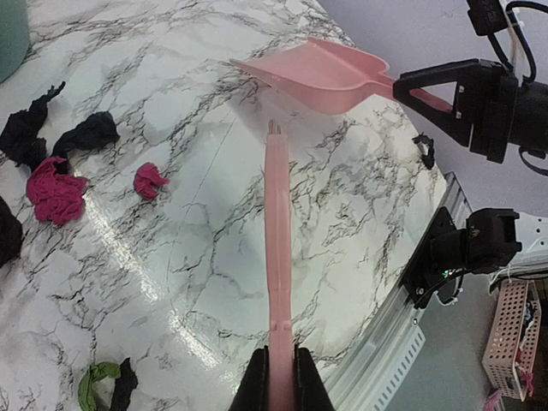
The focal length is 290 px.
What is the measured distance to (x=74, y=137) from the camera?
211 millimetres

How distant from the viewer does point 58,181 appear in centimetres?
18.4

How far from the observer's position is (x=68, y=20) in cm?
22.8

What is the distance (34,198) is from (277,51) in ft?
1.143

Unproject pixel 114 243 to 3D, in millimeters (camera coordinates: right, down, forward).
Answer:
(-142, 28, 219)

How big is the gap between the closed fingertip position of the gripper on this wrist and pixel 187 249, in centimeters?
17.9

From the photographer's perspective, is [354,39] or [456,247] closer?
[456,247]

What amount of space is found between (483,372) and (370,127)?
1.936 feet

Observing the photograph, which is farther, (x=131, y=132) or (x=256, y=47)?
(x=256, y=47)

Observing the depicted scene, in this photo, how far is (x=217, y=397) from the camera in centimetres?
22.7

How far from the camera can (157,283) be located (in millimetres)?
230

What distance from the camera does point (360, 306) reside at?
33.1 cm

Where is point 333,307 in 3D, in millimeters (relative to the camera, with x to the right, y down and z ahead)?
(61, 110, 312)

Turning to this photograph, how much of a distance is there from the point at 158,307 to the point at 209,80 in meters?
0.246

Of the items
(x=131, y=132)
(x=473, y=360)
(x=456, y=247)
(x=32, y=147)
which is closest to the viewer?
(x=32, y=147)

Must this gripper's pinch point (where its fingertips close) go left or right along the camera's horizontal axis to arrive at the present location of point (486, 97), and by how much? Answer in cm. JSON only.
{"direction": "right", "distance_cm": 14.7}

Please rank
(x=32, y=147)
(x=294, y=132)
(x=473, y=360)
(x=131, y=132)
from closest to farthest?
(x=32, y=147)
(x=131, y=132)
(x=294, y=132)
(x=473, y=360)

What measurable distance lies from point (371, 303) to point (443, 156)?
391 millimetres

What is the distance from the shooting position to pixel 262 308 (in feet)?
0.889

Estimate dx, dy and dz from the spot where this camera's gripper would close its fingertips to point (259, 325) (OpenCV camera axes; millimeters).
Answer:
(-20, 58, 173)

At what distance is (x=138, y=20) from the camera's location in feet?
0.895

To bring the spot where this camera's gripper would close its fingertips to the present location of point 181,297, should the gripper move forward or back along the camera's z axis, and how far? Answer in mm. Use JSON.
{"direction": "forward", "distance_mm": 144}

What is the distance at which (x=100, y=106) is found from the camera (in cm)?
23.5

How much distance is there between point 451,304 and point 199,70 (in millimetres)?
538

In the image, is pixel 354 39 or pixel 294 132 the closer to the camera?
pixel 294 132

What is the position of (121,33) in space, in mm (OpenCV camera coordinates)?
(-185, -207, 259)

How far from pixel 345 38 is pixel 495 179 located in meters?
0.418
